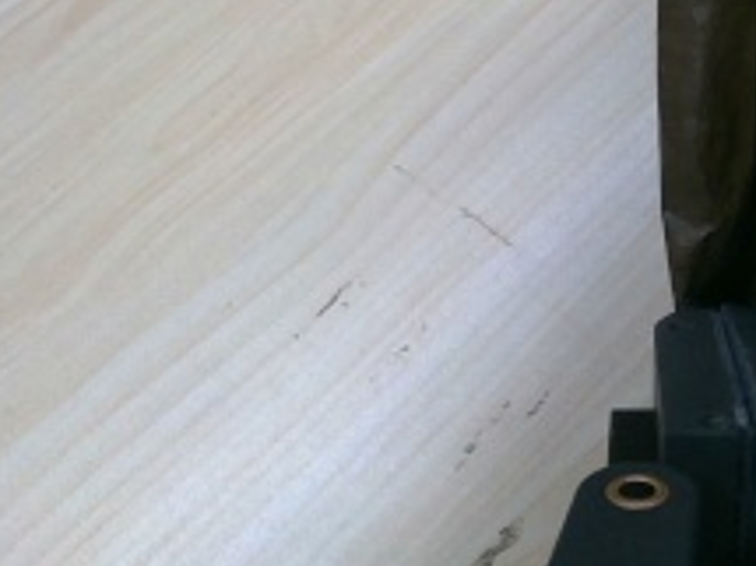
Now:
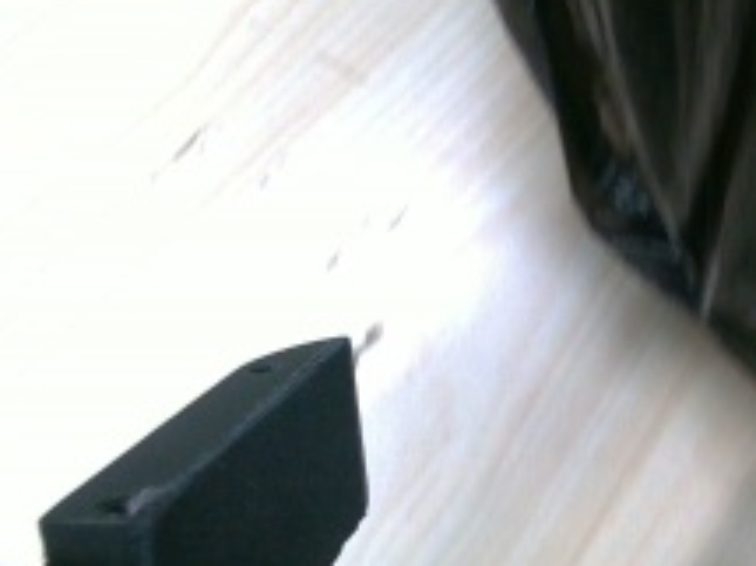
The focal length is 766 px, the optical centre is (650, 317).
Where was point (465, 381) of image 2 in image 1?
out of view
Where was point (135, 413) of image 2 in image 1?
out of view
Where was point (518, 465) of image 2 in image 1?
out of view
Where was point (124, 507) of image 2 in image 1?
on the gripper
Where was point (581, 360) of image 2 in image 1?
out of view
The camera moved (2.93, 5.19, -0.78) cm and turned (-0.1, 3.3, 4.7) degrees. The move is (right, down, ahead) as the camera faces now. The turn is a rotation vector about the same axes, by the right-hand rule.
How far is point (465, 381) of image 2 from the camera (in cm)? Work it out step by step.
In image 1: out of view, so can't triangulate
Depth ≈ 18.9 cm
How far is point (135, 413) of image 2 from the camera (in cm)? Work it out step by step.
In image 1: out of view, so can't triangulate
Depth ≈ 18.3 cm
